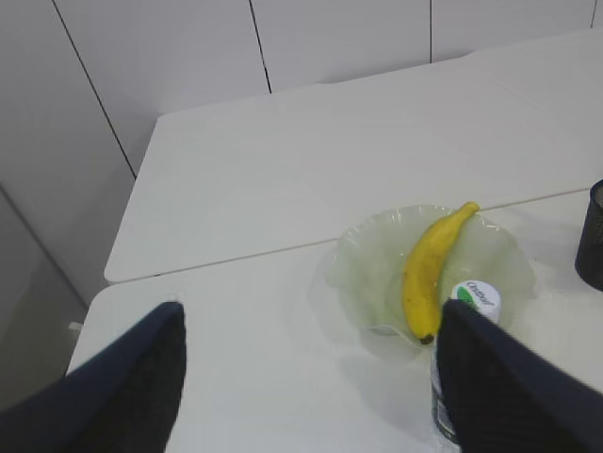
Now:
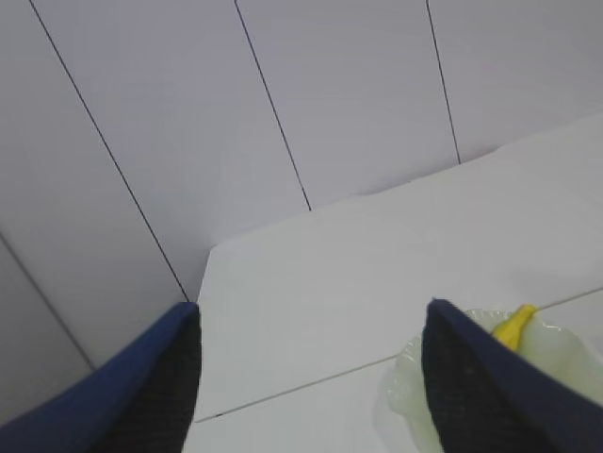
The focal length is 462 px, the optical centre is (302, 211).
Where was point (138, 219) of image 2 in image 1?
[78, 71]
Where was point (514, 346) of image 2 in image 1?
[452, 239]
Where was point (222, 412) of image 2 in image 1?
[160, 274]
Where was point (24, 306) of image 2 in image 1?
out of view
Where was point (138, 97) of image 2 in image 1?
out of view
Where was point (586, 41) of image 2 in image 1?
out of view
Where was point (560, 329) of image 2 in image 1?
[497, 228]
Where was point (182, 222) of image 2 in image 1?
[128, 82]
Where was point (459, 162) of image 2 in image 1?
[430, 61]
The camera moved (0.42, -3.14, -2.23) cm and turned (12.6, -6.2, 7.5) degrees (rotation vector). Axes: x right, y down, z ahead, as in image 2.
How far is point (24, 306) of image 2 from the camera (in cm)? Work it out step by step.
In image 1: out of view, so can't triangulate
Depth ~ 117.8 cm
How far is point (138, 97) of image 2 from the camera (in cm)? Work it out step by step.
In image 1: out of view, so can't triangulate
Depth ~ 105.9 cm
